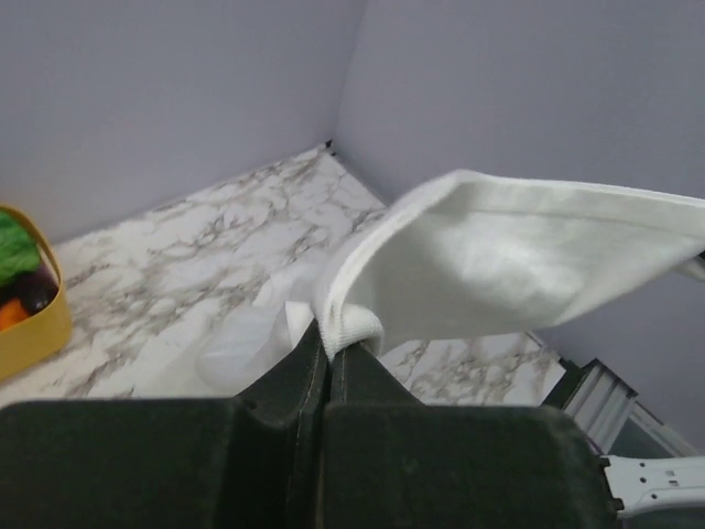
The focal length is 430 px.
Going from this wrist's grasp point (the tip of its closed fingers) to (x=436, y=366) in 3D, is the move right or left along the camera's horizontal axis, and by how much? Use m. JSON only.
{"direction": "right", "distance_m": 0.144}

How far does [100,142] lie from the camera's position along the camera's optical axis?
0.63 meters

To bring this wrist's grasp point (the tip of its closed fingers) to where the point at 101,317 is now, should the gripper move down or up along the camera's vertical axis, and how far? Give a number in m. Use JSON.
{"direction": "down", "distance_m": 0.053}

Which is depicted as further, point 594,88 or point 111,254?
point 111,254

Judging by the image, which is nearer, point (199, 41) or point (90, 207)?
point (199, 41)

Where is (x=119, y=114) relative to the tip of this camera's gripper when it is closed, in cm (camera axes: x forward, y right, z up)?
(47.0, -33.5, 24.4)

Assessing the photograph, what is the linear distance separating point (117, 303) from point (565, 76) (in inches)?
29.81

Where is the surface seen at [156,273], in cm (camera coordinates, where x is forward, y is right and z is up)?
(70.5, -32.6, -0.7)

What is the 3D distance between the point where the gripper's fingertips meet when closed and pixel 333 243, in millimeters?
694

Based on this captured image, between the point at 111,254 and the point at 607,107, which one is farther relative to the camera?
the point at 111,254

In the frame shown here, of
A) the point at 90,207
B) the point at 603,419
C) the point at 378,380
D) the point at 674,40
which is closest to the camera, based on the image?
the point at 378,380

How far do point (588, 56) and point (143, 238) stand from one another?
75.0 centimetres

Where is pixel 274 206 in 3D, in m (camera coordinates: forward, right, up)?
(0.861, -0.161, 0.126)

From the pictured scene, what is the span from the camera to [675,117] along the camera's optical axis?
56.7 centimetres

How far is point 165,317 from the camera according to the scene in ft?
2.18

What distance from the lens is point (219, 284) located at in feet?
2.37

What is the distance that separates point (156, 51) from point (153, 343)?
1.360 feet

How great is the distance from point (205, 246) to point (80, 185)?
0.683 feet

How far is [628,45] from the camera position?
0.57 metres

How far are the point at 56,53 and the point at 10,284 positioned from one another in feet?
0.95

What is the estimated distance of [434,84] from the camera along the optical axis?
0.79m

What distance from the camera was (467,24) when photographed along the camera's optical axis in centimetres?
69.7

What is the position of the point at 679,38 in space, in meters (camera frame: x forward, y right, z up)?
(0.529, 0.401, 0.287)

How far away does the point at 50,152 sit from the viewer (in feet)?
1.93

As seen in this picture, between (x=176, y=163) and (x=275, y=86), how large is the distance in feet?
0.75

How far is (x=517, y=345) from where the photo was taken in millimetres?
799

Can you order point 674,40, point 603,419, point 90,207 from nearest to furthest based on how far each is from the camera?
1. point 674,40
2. point 90,207
3. point 603,419
